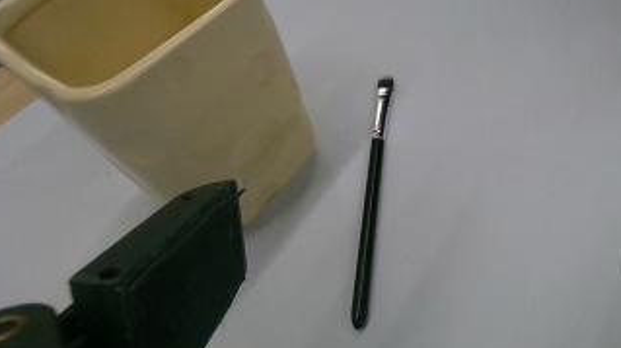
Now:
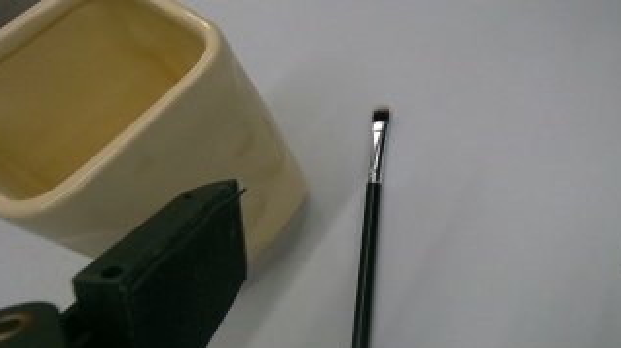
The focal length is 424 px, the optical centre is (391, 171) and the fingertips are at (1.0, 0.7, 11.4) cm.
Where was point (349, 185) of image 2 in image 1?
[355, 142]
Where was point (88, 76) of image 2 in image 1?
[125, 21]
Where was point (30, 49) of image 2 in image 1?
out of view
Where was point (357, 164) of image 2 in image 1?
[362, 124]
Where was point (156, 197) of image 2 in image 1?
[189, 106]
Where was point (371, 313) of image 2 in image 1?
[373, 259]
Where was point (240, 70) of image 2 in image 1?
[266, 9]
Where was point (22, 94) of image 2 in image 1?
[68, 28]
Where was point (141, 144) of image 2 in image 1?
[181, 51]
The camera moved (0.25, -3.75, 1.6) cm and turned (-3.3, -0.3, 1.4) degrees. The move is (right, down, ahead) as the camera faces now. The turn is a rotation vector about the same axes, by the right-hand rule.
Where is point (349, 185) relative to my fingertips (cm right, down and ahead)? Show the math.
Match in image 1: (355, 142)
Lens distortion: small
Corrected for the turn = (355, 142) rotated by (3.3, 0.3, -1.4) degrees = (356, 118)
Parallax in y = 118 - 185 = -67 px
Pixels from centre = 118 - 171 = -53 px
Depth = (focal length × move down - pixels from centre × move ahead) / parallax = (424 × (-3.75) - (-53) × 1.6) / (-67) = (-1590 - (-84.8)) / (-67) = -1505.2 / (-67) = 22.5 cm
Right of the camera = (x - centre x) × depth / focal length = (349 - 391) × 22.5 / 424 = -2.2 cm
Down from the camera = (y - centre y) × depth / focal length = (185 - 171) × 22.5 / 424 = 0.7 cm
Offset = (right, down, depth) - fingertips = (-2.2, 0.7, 22.5) - (1.0, 0.7, 11.4) = (-3.2, 0.0, 11.1) cm
If I closed now, would that point be between the fingertips? no
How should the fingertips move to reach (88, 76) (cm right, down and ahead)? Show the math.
Match in image 1: (125, 21)
Lens distortion: small
Corrected for the turn = (125, 21) rotated by (3.3, 0.3, -1.4) degrees = (118, 0)
Parallax in y = 0 - 76 = -76 px
Pixels from centre = 0 - 171 = -171 px
Depth = (focal length × move down - pixels from centre × move ahead) / parallax = (424 × (-3.75) - (-171) × 1.6) / (-76) = (-1590 - (-273.6)) / (-76) = -1316.4 / (-76) = 17.3 cm
Right of the camera ≈ -12.5 cm
Down from the camera ≈ -3.9 cm
Offset = (right, down, depth) - fingertips = (-12.5, -3.9, 17.3) - (1.0, 0.7, 11.4) = (-13.5, -4.6, 5.9) cm
If I closed now, would that point be between the fingertips? no
